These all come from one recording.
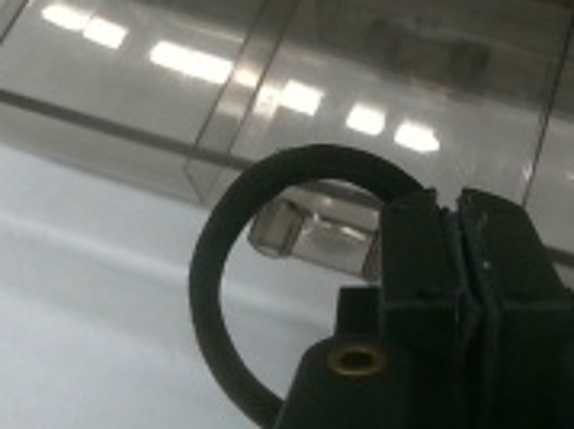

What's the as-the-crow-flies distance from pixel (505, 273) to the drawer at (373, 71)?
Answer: 14.9 cm.
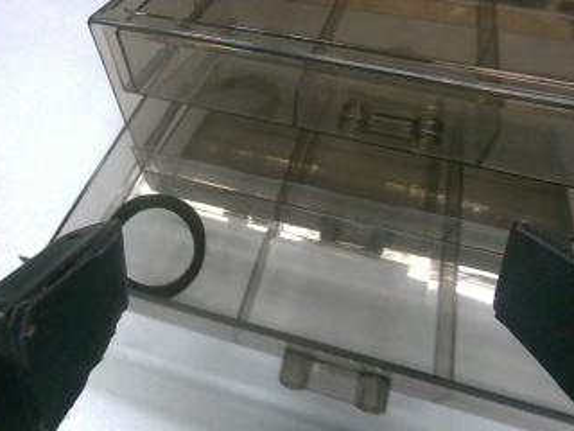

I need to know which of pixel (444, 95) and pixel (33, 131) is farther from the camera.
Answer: Pixel (33, 131).
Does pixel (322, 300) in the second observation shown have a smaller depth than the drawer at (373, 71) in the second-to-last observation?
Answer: Yes.
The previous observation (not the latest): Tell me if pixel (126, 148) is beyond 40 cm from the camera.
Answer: No.
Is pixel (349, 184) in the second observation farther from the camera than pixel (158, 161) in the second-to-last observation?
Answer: Yes.
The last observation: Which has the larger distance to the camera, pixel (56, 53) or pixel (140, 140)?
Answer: Pixel (56, 53).
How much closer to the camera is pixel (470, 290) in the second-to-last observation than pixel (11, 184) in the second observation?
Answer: 14.0 cm.
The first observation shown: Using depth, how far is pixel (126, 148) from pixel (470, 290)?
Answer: 9.2 cm.
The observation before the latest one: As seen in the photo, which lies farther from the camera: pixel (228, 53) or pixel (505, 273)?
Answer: Pixel (228, 53).
